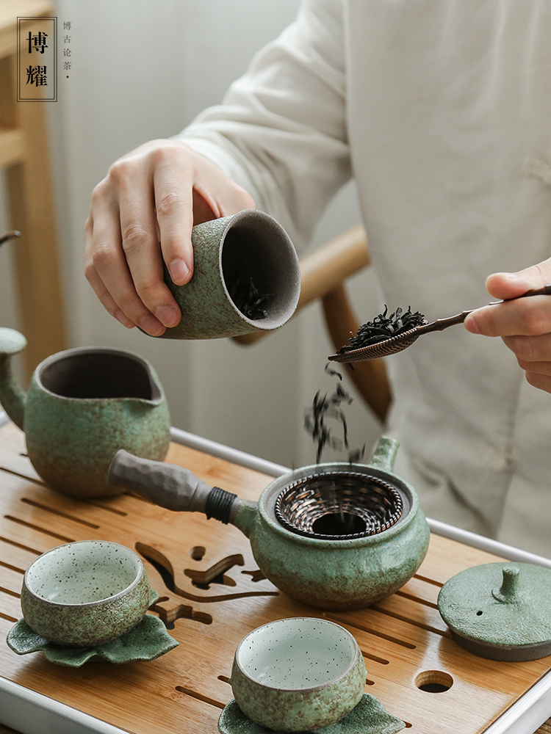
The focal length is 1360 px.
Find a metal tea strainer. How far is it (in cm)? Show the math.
Location: (338, 506)
Endpoints: (275, 507), (402, 504)
Span in the image = √((402 − 275)² + (507 − 504)²) = 127 px
True span ≈ 7.1 cm
Distance from the camera = focal length × true span / span in the image = 1360 × 7.1 / 127 = 76.0 cm
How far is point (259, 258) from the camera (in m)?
0.765
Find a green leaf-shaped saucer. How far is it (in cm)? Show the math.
Location: (111, 651)
Endpoints: (9, 647), (177, 642)
Span in the image = √((177 − 9)² + (647 − 642)²) = 168 px
True span ≈ 8.4 cm
Distance from the camera = focal length × true span / span in the image = 1360 × 8.4 / 168 = 68.0 cm
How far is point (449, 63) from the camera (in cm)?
94.5
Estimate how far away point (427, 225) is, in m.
0.989
